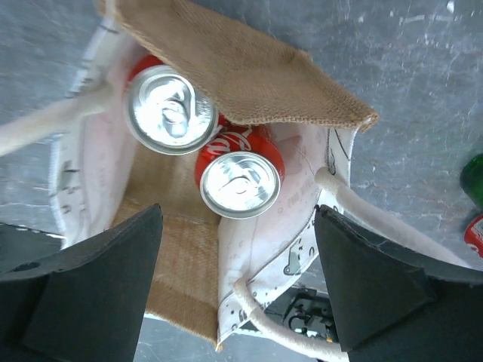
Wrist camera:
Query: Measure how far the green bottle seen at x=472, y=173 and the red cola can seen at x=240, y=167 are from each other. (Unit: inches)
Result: 11.6 inches.
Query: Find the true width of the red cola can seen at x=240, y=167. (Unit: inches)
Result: 2.4 inches.
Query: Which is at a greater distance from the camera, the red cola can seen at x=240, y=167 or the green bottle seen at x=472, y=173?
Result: The green bottle.
